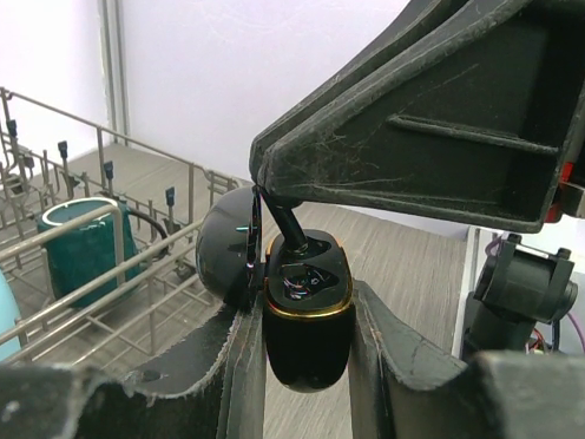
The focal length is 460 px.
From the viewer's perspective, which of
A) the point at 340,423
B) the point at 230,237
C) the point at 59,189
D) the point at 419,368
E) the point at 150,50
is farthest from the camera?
the point at 150,50

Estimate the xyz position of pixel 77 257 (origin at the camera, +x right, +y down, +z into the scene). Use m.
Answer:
(-0.201, 0.036, 0.442)

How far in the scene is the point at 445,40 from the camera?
0.379 feet

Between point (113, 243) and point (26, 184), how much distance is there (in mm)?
317

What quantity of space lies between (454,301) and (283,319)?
0.541 m

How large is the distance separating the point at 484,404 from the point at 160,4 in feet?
3.035

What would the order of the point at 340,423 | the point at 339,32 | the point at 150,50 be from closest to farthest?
1. the point at 340,423
2. the point at 339,32
3. the point at 150,50

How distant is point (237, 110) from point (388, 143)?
76.3cm

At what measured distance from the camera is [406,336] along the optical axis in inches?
3.60

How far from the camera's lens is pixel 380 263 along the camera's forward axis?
662 mm

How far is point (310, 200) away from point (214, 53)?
77.5 cm

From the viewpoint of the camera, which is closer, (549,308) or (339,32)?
(549,308)

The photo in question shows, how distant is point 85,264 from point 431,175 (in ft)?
1.311

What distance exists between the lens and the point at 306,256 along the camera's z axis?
5.12 inches

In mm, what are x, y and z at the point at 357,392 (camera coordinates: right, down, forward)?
(14, 37, 98)

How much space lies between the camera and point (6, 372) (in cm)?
3.5

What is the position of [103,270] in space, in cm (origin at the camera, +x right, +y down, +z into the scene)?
(-18.3, 5.0, 45.6)

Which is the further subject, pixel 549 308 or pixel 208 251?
pixel 549 308

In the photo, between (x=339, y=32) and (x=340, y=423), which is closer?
(x=340, y=423)

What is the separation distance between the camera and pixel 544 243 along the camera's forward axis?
2.391 feet

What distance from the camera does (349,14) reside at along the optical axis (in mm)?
711

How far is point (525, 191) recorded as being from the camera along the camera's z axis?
0.426 ft

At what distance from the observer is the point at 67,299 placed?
30.7 centimetres
